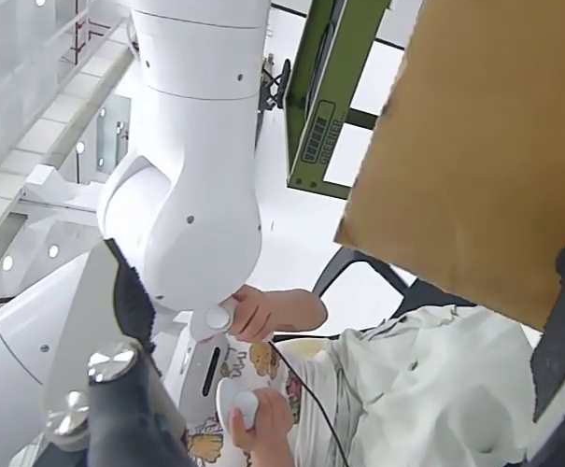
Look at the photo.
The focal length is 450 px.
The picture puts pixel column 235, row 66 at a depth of 0.285 meters.
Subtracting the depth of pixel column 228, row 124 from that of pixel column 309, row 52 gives 0.559 meters.
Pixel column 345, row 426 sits 0.748 meters from the camera.
